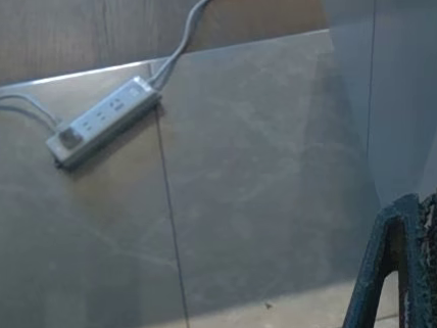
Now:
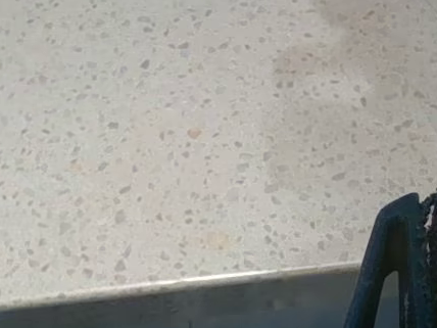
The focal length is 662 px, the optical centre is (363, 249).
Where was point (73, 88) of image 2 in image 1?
out of view
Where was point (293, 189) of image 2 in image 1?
out of view
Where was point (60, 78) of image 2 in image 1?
out of view
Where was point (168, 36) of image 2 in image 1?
out of view
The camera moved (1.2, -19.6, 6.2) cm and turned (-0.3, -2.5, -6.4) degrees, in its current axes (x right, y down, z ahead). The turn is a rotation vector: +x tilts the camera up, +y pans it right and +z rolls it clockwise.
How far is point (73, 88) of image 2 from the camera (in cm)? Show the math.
Match in image 1: out of view, so can't triangulate
Estimated depth ≈ 25.0 cm
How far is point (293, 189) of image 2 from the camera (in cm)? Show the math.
Match in image 1: out of view, so can't triangulate
Estimated depth ≈ 24.2 cm
